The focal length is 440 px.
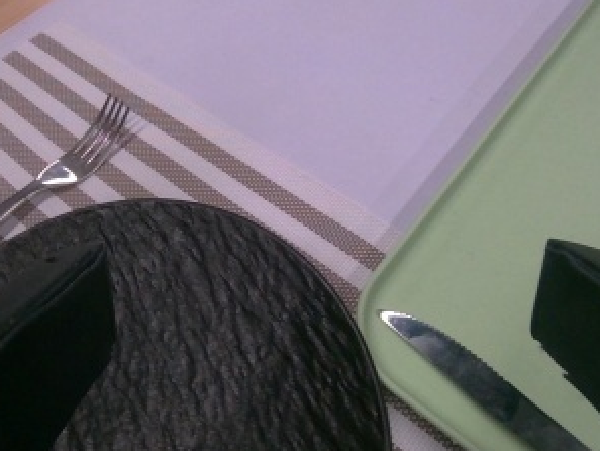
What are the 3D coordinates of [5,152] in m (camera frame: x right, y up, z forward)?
(-0.176, 0.044, 0.252)

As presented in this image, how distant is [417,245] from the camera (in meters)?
0.210

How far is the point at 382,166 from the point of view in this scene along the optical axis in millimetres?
239

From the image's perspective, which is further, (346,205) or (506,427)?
(346,205)

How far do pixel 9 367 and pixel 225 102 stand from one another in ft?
0.748

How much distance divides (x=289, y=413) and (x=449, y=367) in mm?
69

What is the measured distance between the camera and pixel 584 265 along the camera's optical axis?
80 mm

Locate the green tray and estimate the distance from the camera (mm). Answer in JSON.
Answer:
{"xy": [576, 160], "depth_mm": 234}

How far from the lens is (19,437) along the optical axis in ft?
0.199

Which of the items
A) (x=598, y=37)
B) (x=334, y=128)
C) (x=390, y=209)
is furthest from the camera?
(x=598, y=37)

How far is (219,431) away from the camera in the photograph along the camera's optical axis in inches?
6.60

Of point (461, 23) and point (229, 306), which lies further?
point (461, 23)

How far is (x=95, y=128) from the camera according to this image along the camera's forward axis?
258mm

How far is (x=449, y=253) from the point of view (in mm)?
210

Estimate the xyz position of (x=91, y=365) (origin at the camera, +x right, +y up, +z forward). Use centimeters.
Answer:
(-3.9, -2.6, 8.0)

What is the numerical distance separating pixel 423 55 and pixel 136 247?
0.210 meters

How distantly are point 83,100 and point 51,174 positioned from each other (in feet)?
0.193

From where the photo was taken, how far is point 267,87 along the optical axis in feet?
0.891

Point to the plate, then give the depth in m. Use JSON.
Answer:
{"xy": [223, 342], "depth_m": 0.183}
